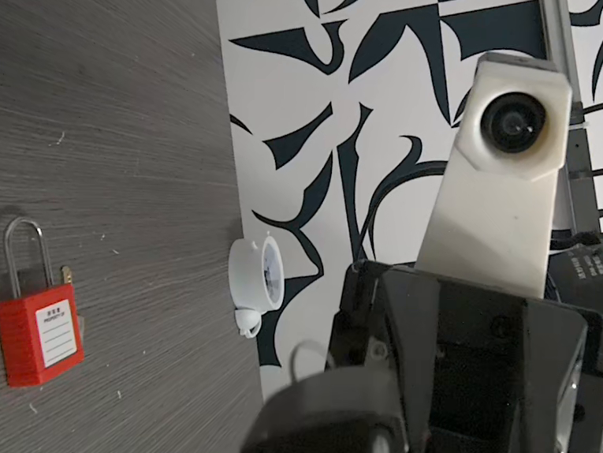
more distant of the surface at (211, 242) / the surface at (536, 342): The surface at (211, 242)
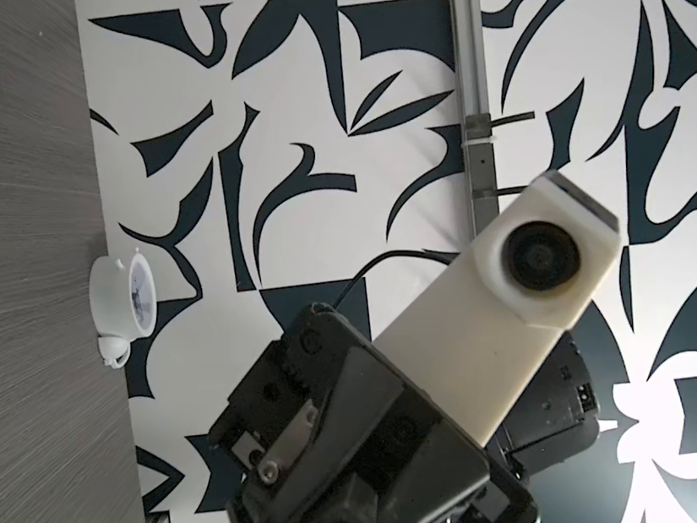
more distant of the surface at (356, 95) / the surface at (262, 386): The surface at (356, 95)
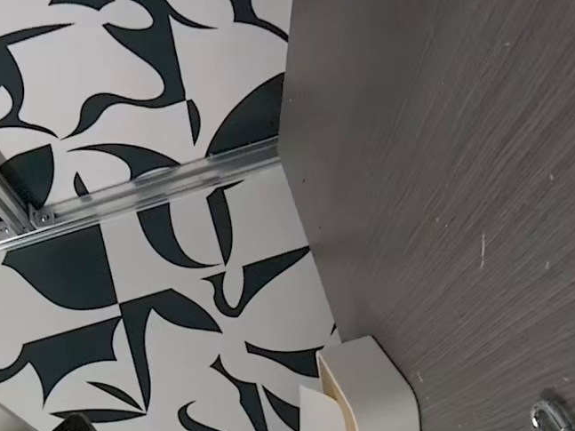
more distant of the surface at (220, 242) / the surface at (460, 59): The surface at (220, 242)
